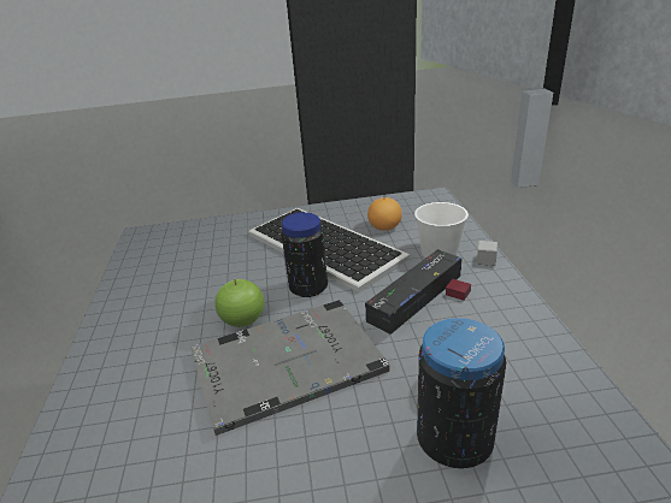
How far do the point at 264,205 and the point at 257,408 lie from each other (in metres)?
2.07

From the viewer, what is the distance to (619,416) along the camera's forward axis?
1.878 ft

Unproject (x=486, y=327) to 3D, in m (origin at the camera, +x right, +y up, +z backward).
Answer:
(0.150, -0.076, -0.501)

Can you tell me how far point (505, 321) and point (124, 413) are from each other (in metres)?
0.53

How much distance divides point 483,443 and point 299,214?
42.6 centimetres

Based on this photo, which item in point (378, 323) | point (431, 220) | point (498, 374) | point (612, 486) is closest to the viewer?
point (498, 374)

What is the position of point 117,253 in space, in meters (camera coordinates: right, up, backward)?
(-0.432, -0.003, -0.978)

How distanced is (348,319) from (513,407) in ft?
0.82

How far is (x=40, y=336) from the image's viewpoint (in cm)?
178.1

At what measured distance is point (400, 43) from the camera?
1759 millimetres

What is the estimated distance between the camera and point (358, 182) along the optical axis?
2.00 meters

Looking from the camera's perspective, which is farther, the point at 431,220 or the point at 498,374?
the point at 431,220

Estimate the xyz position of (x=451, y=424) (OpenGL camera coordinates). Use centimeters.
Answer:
(11.3, -16.9, -49.0)

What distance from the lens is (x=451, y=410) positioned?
0.48 m

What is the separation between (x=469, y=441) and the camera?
0.50 metres

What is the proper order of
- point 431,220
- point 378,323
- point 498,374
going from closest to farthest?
point 498,374 → point 378,323 → point 431,220

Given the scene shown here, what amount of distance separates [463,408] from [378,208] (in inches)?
20.70

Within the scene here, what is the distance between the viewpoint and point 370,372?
641mm

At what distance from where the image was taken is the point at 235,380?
2.102 ft

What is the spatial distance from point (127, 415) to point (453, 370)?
414 mm

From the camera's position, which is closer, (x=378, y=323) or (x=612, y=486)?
(x=612, y=486)

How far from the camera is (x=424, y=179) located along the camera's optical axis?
8.975 ft
